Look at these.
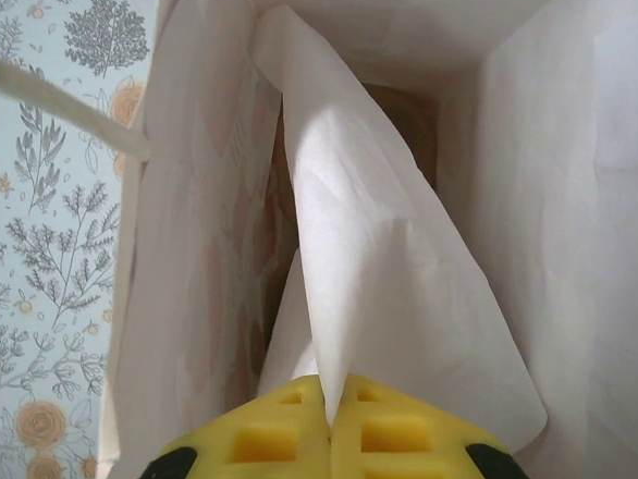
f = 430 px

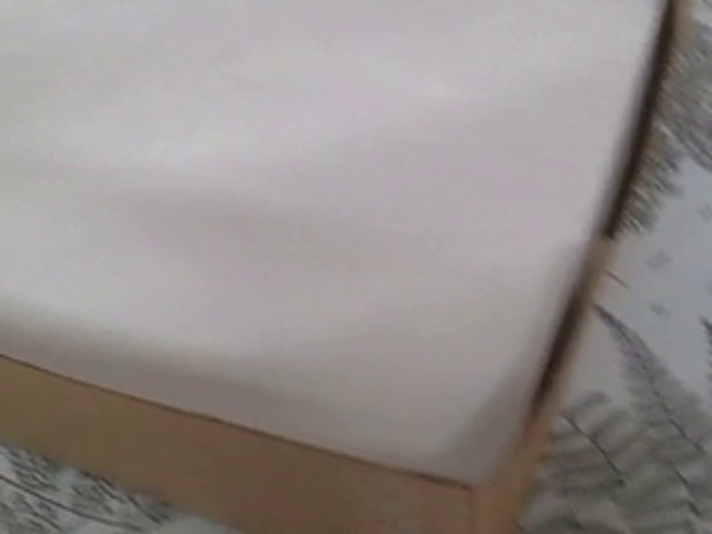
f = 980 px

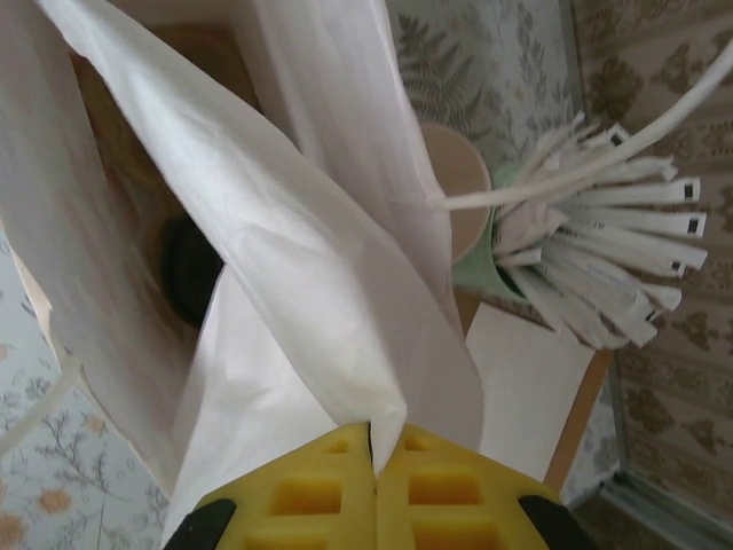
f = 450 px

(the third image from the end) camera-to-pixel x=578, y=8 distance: 13.6 centimetres.
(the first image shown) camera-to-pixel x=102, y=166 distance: 32.9 centimetres.
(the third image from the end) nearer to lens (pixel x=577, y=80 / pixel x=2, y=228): Pixel x=577, y=80.
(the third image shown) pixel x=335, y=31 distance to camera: 16.8 centimetres.
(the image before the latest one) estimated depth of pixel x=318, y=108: 23.6 centimetres.
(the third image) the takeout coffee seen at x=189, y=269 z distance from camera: 32.0 centimetres.
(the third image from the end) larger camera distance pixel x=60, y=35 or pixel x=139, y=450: Pixel x=60, y=35.
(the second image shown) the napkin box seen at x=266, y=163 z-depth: 22.6 centimetres.
